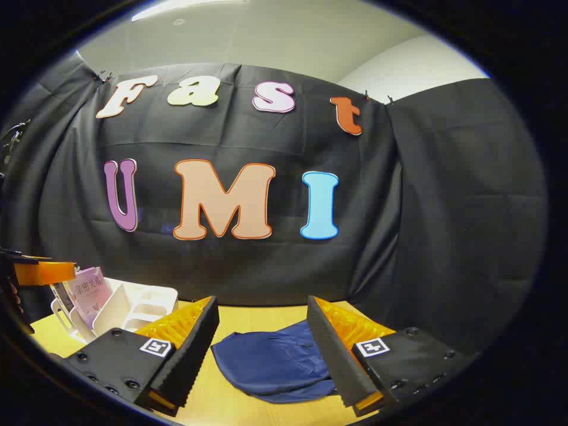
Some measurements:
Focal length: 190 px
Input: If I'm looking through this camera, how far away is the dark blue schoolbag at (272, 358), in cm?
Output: 35.2 cm from the camera.
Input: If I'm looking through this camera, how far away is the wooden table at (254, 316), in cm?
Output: 59.0 cm from the camera.
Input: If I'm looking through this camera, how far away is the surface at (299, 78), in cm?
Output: 70.7 cm from the camera.
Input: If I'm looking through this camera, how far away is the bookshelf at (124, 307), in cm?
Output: 31.2 cm from the camera.
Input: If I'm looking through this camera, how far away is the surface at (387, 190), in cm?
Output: 81.6 cm from the camera.
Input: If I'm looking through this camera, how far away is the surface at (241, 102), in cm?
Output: 62.3 cm from the camera.
